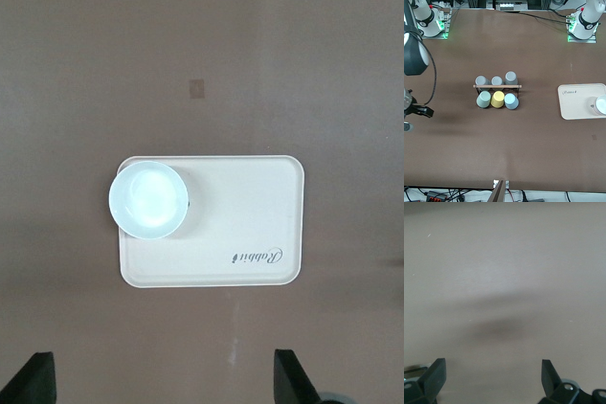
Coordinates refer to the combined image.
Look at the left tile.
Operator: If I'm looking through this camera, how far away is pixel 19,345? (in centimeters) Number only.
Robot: 62
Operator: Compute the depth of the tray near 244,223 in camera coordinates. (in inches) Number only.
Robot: 25
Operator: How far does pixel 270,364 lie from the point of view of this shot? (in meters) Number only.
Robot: 0.66
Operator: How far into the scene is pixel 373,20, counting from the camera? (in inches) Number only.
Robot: 24
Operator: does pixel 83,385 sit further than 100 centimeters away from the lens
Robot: no
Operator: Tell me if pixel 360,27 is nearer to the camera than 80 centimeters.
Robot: yes
